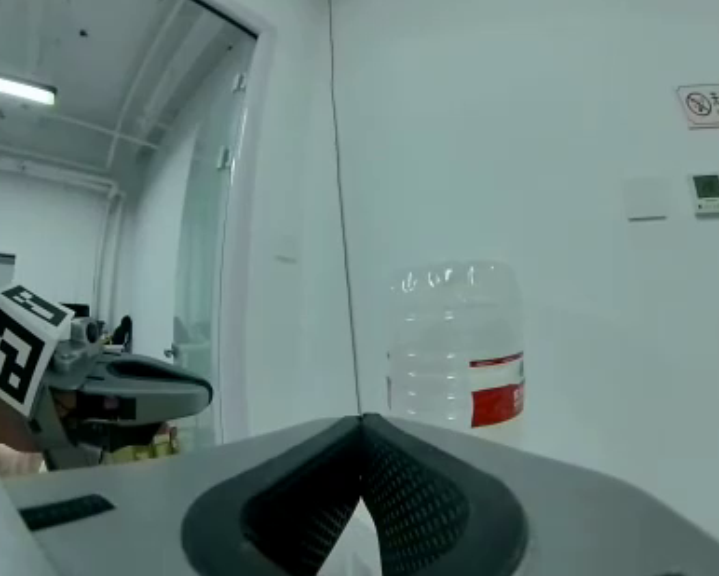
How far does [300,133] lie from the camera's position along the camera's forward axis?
101.2 centimetres

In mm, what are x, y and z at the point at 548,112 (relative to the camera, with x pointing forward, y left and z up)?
(539, -461, 423)

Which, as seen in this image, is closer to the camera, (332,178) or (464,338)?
(464,338)

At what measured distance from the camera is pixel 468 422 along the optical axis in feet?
1.230

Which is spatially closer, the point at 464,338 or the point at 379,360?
the point at 464,338

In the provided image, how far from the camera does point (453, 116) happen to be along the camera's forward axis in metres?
0.689

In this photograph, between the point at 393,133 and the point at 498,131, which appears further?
the point at 393,133

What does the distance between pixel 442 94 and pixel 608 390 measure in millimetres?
866

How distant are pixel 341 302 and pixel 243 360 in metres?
0.353

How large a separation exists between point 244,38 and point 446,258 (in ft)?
4.082

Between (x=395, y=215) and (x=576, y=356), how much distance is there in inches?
22.52

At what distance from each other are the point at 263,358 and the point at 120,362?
685 mm

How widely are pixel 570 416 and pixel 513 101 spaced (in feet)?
2.509

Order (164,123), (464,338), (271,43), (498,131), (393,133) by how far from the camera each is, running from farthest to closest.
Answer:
(164,123) → (271,43) → (393,133) → (498,131) → (464,338)

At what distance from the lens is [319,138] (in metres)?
0.988

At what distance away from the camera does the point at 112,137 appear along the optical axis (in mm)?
2373

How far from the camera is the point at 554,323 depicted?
1.748 ft

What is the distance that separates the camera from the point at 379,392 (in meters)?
0.770

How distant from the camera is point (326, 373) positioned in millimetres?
882

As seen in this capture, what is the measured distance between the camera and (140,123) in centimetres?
236.0

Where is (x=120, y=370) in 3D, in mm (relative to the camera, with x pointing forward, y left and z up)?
(202, 212, -75)

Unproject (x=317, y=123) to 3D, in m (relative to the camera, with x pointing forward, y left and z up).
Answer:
(1.003, 0.165, 0.644)

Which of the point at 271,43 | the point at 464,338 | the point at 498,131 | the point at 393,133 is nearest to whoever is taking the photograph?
the point at 464,338
